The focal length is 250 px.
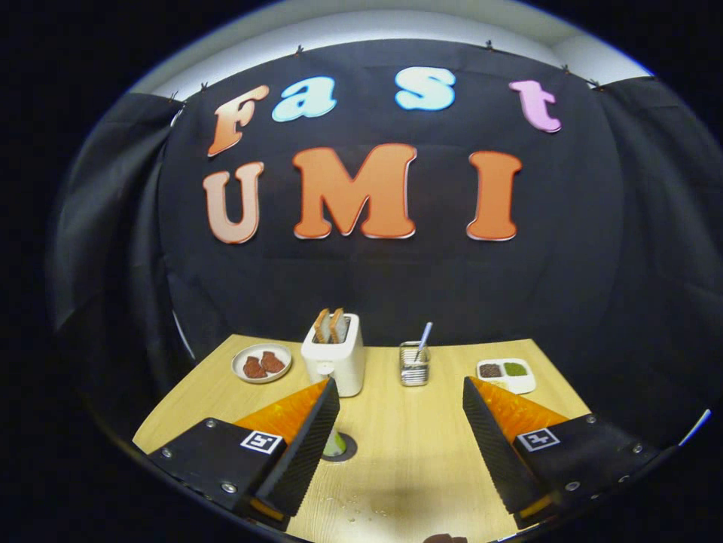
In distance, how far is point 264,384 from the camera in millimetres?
586

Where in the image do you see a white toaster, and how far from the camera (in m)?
[334,360], 0.480 m

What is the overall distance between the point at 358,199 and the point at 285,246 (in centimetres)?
28.6

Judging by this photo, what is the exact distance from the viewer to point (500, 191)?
0.565 metres

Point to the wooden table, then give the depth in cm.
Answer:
(395,452), 33.5 cm

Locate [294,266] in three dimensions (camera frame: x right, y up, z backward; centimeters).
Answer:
(-21.3, 1.9, -76.8)

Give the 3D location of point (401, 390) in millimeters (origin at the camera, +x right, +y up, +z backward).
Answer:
(87, -326, -524)

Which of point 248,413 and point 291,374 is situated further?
point 291,374

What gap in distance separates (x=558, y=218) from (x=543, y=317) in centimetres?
36.8

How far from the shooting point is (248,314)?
887 mm

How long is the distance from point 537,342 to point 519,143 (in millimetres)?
743

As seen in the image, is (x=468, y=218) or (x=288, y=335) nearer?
(x=468, y=218)

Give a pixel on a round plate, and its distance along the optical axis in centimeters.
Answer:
[261, 364], 64.5 centimeters

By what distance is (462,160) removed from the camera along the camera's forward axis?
566mm

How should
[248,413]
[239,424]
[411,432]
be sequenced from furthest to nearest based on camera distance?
[248,413]
[411,432]
[239,424]

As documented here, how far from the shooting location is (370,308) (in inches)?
29.38

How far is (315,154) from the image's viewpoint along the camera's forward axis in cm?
64.8

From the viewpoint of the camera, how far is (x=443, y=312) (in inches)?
27.53

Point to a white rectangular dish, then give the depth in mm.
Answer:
[507, 375], 492 mm

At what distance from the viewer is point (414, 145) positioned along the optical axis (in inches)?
22.98

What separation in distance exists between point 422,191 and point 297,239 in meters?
0.399

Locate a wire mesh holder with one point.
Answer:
(413, 365)
